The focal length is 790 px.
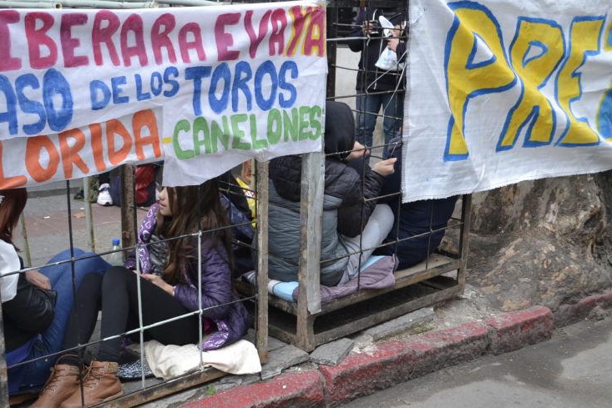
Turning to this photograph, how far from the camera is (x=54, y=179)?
10.1 ft

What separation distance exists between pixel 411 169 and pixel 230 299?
50.4 inches

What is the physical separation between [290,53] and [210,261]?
108cm

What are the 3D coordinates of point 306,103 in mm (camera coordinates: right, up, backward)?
(0, 499, -3948)

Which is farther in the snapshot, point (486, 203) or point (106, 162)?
point (486, 203)

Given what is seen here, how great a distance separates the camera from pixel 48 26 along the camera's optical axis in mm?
2934

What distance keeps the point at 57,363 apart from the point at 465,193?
2.55 m

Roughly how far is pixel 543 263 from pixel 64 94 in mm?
3721

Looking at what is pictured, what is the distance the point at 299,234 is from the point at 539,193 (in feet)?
8.01

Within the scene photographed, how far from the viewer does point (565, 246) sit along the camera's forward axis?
227 inches

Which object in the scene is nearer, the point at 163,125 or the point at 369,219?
the point at 163,125

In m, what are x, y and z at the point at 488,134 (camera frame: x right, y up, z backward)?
(1.10, 0.42, -4.85)

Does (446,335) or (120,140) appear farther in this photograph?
(446,335)

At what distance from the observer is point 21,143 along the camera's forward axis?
9.59ft

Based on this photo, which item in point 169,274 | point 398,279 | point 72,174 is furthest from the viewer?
point 398,279

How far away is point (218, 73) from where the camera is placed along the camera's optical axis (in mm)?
3542

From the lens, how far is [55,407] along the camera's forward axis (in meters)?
3.33

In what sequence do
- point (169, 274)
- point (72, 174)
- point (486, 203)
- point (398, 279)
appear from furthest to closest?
point (486, 203)
point (398, 279)
point (169, 274)
point (72, 174)

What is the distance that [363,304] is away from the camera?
4917 mm

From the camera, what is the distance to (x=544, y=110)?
5.12 metres

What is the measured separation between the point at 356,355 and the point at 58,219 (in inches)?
133

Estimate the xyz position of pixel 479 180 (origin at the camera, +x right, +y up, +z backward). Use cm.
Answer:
(105, 14, -485)

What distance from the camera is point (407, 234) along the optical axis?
482cm
